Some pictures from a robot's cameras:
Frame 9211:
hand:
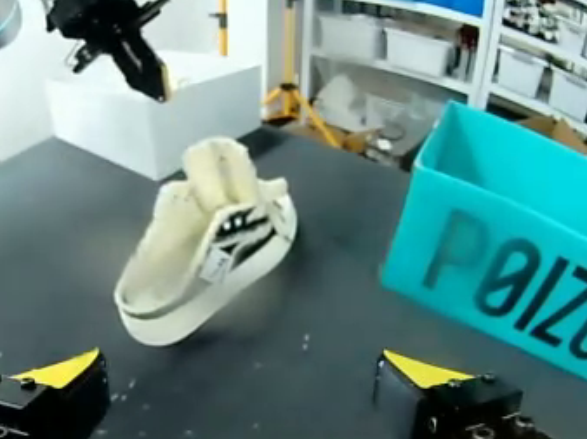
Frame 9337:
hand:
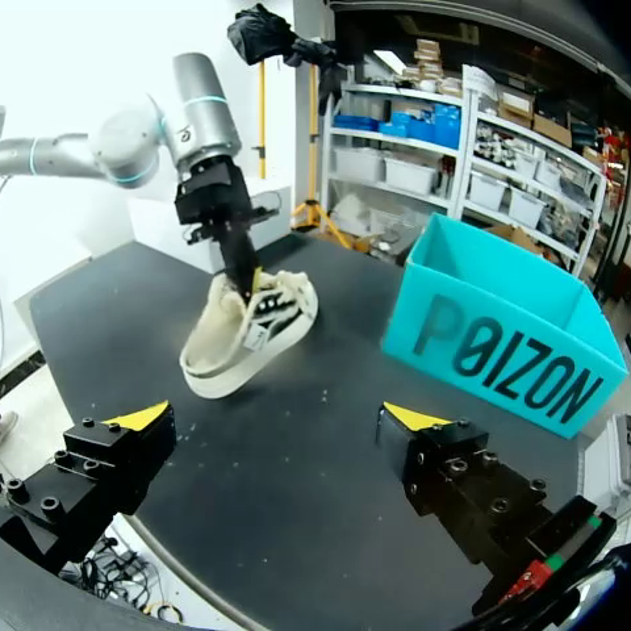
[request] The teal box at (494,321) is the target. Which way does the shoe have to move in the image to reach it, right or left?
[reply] right
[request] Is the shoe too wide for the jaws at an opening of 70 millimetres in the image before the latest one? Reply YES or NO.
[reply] YES
